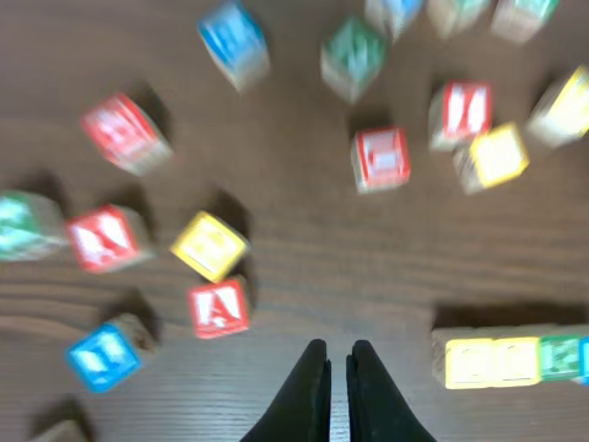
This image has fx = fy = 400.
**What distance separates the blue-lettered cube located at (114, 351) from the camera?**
22.7 cm

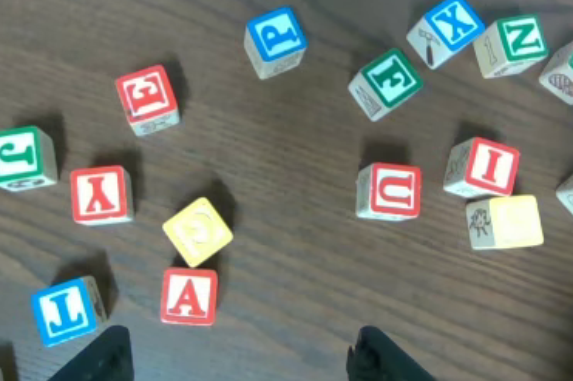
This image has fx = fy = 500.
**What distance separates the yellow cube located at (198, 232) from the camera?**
28.5 cm

